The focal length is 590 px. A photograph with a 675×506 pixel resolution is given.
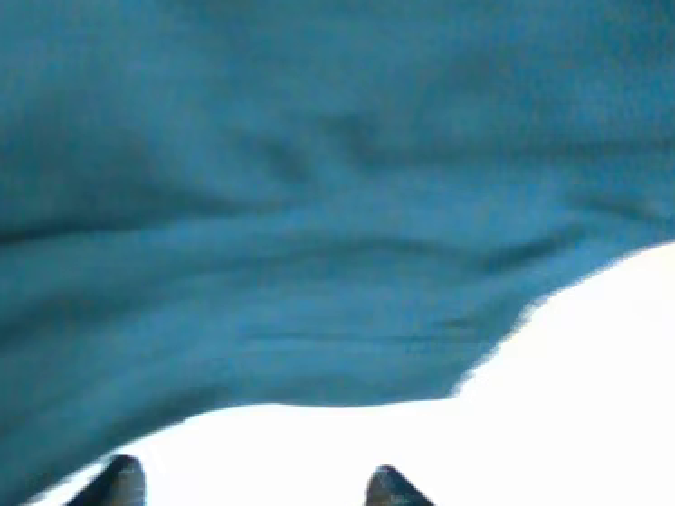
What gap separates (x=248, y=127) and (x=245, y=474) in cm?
12.0

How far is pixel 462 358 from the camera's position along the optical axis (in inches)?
9.39

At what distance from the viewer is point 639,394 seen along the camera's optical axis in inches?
11.02

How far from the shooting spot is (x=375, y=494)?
8.7cm

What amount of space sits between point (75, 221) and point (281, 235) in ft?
0.228

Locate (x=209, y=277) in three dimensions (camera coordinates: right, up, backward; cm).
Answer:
(-4.4, -0.8, -19.5)

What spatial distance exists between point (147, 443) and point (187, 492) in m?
0.022

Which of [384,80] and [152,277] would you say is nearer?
[152,277]

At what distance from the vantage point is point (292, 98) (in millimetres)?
213

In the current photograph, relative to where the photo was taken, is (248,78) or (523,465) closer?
(248,78)

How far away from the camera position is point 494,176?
25.0 cm

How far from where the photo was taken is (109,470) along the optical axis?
0.264 ft

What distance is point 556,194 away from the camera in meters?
0.264

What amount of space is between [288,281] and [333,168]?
0.146ft

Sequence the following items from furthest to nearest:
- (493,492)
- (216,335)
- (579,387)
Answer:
(579,387)
(493,492)
(216,335)

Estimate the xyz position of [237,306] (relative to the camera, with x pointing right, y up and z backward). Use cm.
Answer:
(-3.4, -1.8, -19.9)

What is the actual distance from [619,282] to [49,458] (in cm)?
24.4

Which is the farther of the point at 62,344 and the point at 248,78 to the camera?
the point at 248,78

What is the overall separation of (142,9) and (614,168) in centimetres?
21.0

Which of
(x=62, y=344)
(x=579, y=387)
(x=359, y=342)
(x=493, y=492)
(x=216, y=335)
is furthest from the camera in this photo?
(x=579, y=387)

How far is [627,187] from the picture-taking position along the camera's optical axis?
0.283 meters

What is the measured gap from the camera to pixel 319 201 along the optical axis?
21.5 cm

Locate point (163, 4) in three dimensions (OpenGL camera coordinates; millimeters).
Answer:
(-58, 83, -194)
